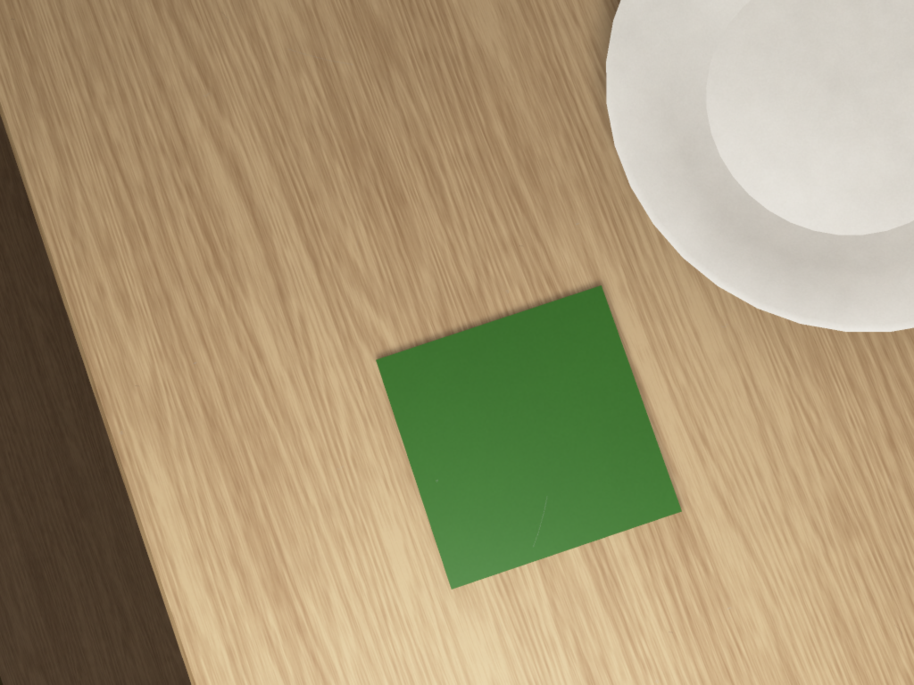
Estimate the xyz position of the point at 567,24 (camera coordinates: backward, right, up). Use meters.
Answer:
(-0.605, 0.045, 0.131)

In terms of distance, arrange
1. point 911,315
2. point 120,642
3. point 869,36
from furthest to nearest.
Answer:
point 120,642 > point 869,36 > point 911,315

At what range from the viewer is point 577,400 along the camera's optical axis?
57.9 centimetres

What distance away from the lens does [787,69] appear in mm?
597

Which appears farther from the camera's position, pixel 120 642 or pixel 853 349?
pixel 120 642

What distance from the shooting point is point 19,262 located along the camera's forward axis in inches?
49.44

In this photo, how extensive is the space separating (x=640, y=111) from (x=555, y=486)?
5.95 inches

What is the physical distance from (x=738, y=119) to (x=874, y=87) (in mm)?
57

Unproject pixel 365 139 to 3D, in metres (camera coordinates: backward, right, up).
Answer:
(-0.598, -0.037, 0.082)

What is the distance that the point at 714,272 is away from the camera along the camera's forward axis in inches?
22.24

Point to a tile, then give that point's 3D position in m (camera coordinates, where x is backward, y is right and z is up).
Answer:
(527, 437), at (-0.576, 0.028, -0.037)

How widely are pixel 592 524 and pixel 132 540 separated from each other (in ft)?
2.392

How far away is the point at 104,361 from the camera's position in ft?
1.918

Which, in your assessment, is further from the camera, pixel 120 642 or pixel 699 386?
pixel 120 642

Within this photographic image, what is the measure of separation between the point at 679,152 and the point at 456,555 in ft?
0.596

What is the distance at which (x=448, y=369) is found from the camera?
58.1 cm

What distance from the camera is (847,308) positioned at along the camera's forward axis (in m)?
0.566

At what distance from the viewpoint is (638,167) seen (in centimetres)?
57.3
